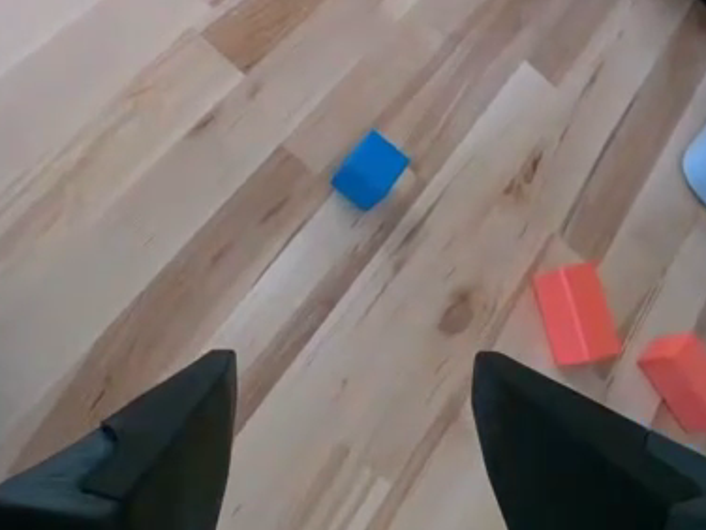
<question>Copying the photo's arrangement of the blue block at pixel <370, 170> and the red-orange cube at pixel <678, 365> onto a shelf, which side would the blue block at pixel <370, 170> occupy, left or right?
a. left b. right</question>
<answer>a.</answer>
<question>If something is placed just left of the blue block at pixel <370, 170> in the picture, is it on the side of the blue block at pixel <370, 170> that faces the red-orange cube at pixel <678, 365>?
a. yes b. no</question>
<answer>b.</answer>
